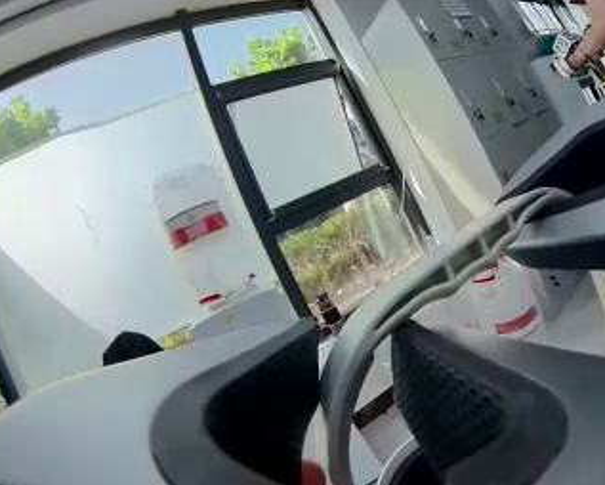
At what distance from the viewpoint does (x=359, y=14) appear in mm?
1480

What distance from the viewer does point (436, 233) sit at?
169.6 cm

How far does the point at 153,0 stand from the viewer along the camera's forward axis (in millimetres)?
1307

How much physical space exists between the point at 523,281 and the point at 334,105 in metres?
1.514

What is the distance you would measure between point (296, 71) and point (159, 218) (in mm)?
1335

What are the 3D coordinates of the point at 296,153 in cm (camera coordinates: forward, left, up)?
(167.7, 4.3, 52.8)

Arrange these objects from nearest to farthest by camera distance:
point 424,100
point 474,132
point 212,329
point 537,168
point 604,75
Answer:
point 537,168 < point 212,329 < point 474,132 < point 424,100 < point 604,75

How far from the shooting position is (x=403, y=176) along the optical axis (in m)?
1.731

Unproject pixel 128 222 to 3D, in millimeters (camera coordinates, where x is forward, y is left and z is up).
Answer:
(1470, 925, 76)

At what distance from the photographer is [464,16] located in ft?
3.767

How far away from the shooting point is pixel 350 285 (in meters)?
1.711

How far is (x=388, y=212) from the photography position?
1.802 meters

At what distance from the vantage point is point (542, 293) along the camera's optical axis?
1.138 metres

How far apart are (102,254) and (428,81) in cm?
189.5

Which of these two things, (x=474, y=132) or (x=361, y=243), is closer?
(x=474, y=132)

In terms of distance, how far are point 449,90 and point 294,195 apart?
1.003 metres

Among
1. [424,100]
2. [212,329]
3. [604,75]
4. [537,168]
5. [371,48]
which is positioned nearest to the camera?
[537,168]

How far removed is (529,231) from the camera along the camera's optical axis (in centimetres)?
11.3

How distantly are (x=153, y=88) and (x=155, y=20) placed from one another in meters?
0.517

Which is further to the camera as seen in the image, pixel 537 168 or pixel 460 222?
pixel 460 222

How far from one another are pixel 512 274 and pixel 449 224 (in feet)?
1.838

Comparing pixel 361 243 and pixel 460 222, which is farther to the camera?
pixel 361 243

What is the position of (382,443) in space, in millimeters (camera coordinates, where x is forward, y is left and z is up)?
(1153, -312, -894)
